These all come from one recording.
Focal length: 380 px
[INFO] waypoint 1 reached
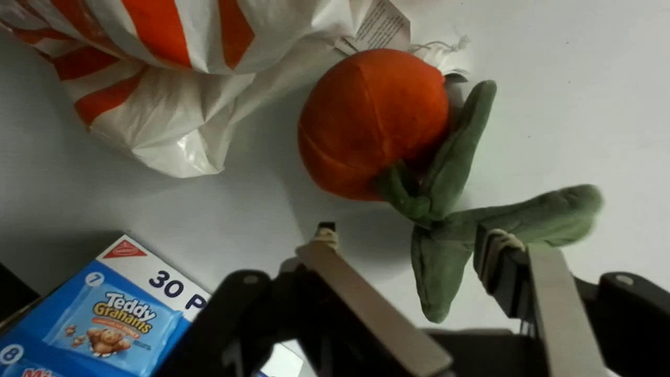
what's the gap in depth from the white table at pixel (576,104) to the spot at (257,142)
84 mm
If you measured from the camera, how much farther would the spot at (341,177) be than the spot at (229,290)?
83 mm
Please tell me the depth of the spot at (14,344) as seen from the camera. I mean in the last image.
284 mm
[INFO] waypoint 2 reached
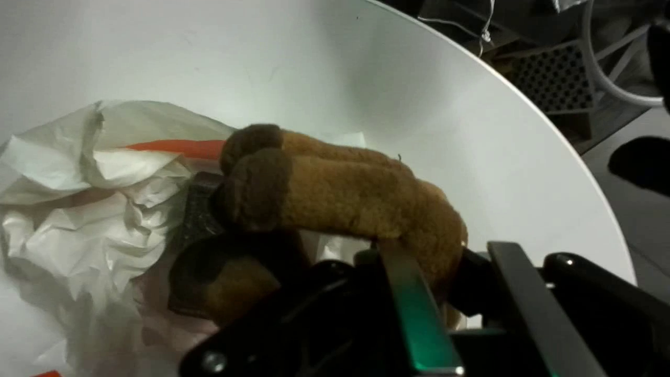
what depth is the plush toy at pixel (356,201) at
121 mm
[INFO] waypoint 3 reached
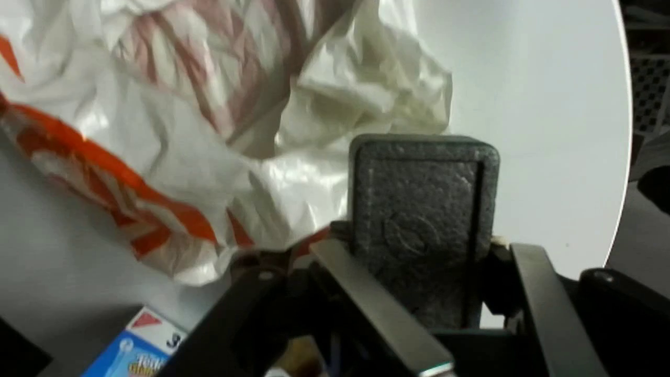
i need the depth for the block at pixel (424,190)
122 mm
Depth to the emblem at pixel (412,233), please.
124 mm
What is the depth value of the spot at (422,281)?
128 mm
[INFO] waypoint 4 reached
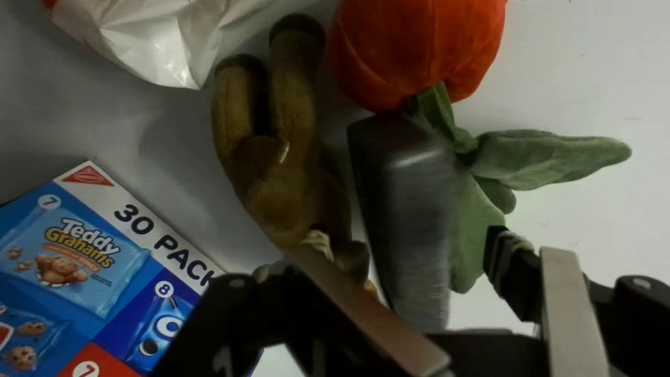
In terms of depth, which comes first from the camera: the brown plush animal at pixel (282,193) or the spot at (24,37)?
The brown plush animal at pixel (282,193)
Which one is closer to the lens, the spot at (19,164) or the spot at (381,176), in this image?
The spot at (381,176)
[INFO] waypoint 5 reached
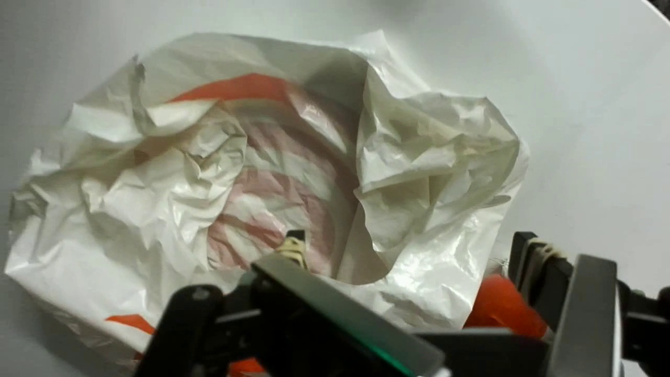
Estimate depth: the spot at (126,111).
287 mm
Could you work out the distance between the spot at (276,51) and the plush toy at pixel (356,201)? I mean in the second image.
203 mm
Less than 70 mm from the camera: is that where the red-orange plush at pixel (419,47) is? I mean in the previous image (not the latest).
No
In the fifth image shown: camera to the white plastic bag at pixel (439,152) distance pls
319 mm
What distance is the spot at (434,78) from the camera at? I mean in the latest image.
305 mm
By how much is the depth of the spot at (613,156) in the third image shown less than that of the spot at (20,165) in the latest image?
86 mm
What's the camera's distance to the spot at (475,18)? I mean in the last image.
286 mm
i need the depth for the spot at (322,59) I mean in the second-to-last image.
224 mm
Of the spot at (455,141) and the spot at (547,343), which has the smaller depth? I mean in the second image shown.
The spot at (547,343)
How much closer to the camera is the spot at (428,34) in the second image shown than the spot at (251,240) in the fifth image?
87 mm
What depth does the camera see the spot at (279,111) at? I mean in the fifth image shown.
319 mm
